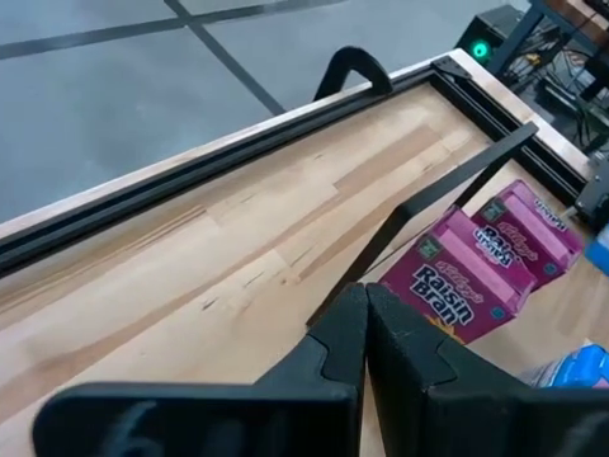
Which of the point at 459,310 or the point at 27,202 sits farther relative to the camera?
the point at 27,202

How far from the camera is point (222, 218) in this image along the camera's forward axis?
417 millimetres

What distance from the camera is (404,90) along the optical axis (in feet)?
2.135

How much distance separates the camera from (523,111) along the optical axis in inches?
28.97

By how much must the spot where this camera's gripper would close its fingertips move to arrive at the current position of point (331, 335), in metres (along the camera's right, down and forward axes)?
(-0.012, -0.001, -0.036)

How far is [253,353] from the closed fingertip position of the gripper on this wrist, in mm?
264

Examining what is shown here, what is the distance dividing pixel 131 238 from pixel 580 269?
22.41 inches

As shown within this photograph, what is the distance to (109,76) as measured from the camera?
68.10 inches

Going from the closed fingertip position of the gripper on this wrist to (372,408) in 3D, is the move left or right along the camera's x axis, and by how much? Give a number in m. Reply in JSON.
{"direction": "right", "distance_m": 0.042}

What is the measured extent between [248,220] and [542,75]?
8.707 ft

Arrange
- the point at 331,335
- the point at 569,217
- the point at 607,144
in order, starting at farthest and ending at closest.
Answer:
the point at 607,144 → the point at 569,217 → the point at 331,335

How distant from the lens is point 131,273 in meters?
0.358

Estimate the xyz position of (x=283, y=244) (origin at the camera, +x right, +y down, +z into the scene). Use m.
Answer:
(-0.021, 0.016, 0.421)

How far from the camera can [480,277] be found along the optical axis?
0.803ft

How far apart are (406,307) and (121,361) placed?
0.965ft

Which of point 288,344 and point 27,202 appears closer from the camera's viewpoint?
point 288,344

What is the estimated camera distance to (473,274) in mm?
246

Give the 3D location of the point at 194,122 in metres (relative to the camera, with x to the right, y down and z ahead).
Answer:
(-0.450, -0.437, 1.729)

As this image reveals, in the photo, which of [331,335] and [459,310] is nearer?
[331,335]

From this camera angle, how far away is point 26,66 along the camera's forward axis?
1622 mm

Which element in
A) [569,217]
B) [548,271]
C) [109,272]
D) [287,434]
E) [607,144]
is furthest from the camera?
[607,144]

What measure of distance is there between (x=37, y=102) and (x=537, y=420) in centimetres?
186.6

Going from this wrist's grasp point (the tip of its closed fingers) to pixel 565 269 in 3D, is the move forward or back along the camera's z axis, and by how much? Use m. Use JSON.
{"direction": "forward", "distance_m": 0.171}

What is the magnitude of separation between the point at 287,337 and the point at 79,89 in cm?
165.7

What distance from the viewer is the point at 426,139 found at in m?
0.602

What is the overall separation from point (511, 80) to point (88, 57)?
6.989 feet

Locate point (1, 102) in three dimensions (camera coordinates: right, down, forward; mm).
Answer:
(-1056, -442, 1500)
